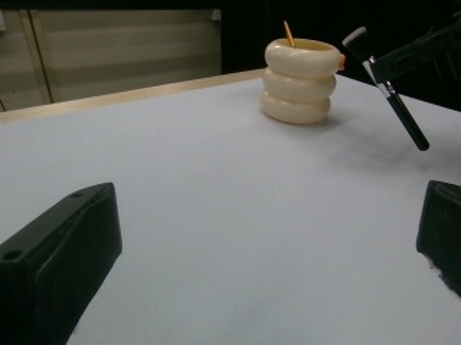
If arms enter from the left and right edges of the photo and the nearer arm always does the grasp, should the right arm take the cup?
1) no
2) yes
2
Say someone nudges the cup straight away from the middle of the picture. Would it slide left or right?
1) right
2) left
1
